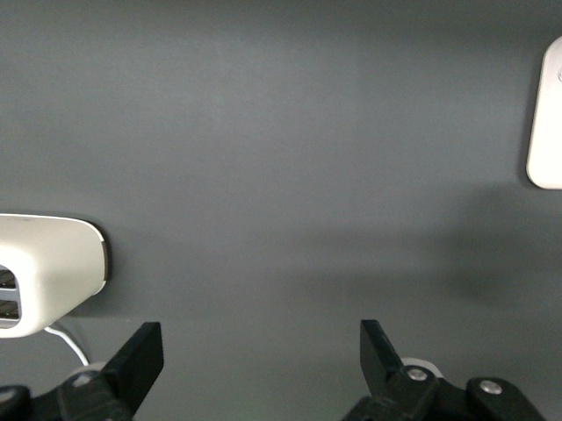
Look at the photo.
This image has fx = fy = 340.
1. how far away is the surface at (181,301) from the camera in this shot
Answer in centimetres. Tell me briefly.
The range from the camera to the surface at (181,301) is 58.9 centimetres.
